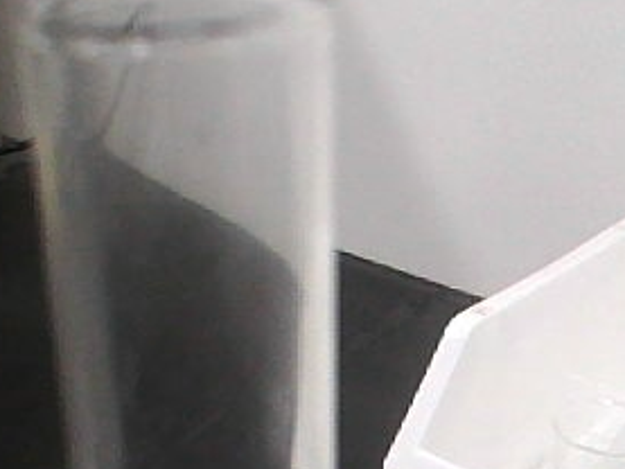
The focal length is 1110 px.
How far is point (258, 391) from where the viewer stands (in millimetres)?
82

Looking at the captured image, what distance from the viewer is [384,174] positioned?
2.671 ft

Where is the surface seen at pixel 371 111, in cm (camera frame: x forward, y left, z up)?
(80.8, -4.1, 8.7)

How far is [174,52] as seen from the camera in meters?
0.076

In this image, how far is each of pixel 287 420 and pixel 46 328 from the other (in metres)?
0.725

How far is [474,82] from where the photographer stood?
749 millimetres

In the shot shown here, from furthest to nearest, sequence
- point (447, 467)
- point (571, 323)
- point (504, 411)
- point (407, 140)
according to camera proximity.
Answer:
1. point (407, 140)
2. point (571, 323)
3. point (504, 411)
4. point (447, 467)

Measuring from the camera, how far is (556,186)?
2.388 feet

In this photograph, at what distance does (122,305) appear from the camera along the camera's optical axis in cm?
7.7

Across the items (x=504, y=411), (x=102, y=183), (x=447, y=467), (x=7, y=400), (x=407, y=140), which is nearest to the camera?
(x=102, y=183)

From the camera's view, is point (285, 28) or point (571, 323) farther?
point (571, 323)

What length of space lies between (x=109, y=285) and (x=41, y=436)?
1.954 feet

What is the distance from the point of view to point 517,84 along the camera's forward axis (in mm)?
729

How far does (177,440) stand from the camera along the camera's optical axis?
3.18 inches

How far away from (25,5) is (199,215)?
39.31 inches

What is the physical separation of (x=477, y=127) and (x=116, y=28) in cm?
69.2

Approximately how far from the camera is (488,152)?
2.476 feet

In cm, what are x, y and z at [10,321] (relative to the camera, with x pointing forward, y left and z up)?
(78.9, 21.9, -6.3)

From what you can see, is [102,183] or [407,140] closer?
[102,183]

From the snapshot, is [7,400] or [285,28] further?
[7,400]

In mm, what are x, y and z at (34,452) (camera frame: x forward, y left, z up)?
(627, 161, -126)

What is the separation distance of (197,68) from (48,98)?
0.035 feet
